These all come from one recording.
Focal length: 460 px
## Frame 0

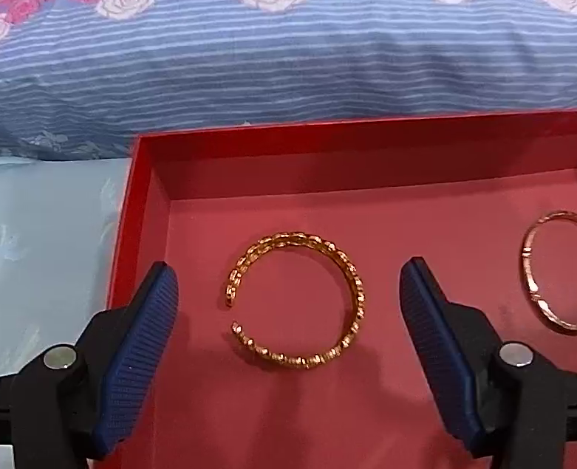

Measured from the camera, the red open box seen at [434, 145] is 0.18 meters away.
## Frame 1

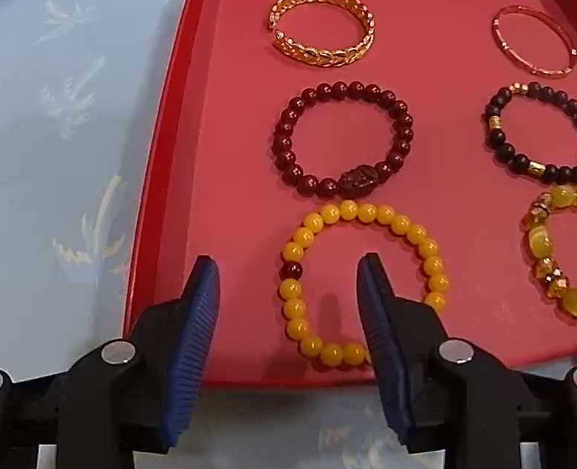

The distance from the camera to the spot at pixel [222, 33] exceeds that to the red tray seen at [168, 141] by 0.08 meters.
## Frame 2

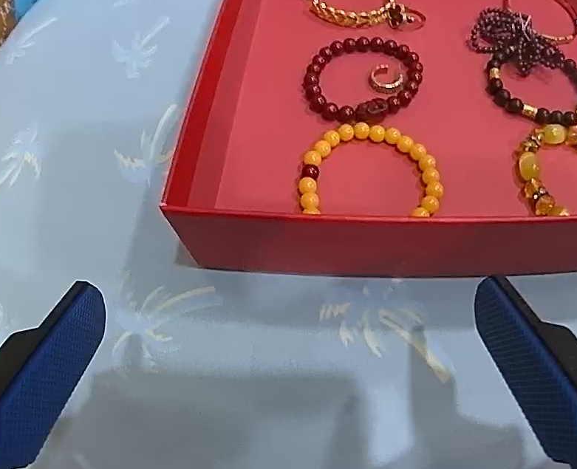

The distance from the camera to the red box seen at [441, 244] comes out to 0.14 meters.
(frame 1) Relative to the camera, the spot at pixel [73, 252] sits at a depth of 0.17 meters.
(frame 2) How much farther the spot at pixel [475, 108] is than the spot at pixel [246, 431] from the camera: 0.06 meters.
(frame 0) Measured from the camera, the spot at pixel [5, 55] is 0.22 meters away.
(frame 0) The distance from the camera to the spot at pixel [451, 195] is 0.21 meters.
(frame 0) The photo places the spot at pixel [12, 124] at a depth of 0.25 meters.
